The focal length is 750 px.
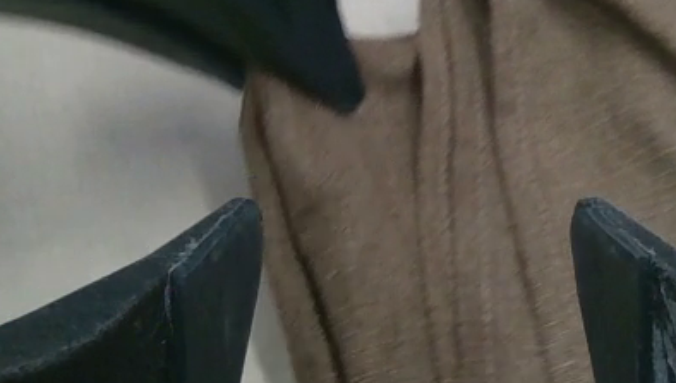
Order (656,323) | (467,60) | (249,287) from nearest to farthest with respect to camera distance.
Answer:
(656,323)
(249,287)
(467,60)

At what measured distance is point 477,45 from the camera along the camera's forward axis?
224mm

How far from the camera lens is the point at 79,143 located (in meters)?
0.244

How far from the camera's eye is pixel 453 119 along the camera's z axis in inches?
8.34

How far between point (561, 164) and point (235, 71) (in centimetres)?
9.3

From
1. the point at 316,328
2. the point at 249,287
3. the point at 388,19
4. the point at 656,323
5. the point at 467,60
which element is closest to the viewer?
the point at 656,323

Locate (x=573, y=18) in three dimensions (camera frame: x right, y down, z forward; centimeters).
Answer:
(7.4, -5.4, 22.4)

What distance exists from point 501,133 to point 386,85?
37mm

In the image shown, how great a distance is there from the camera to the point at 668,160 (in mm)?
200

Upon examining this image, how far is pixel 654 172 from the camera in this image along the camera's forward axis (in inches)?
7.92

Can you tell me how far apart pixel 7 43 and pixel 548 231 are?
19.5 cm

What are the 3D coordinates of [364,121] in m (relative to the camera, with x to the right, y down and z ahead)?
(0.008, -0.020, 0.213)

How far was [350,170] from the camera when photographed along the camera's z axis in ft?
0.672

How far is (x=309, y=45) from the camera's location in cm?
19.0

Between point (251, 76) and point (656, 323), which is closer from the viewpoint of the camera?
point (656, 323)

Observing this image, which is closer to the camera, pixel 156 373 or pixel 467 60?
pixel 156 373

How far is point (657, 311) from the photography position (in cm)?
9.4

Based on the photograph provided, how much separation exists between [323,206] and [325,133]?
2.2 centimetres

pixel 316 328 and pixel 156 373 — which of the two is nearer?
pixel 156 373

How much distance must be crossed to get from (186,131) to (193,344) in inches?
5.47

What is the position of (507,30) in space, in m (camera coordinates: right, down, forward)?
(0.052, -0.049, 0.220)

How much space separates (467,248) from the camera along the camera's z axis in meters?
0.194

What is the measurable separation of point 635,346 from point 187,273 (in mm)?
64
